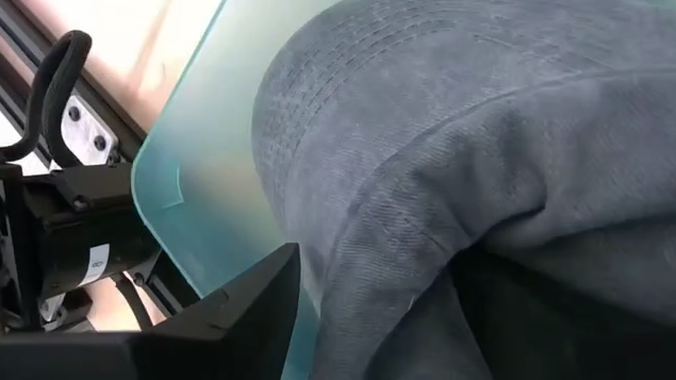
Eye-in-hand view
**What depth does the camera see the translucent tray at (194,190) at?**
~20.3 centimetres

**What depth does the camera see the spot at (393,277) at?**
~7.9 centimetres

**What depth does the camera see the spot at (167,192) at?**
~19.2 centimetres

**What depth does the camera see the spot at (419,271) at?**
~7.9 centimetres

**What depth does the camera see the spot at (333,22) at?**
~11.3 centimetres

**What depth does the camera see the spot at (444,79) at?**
~8.6 centimetres

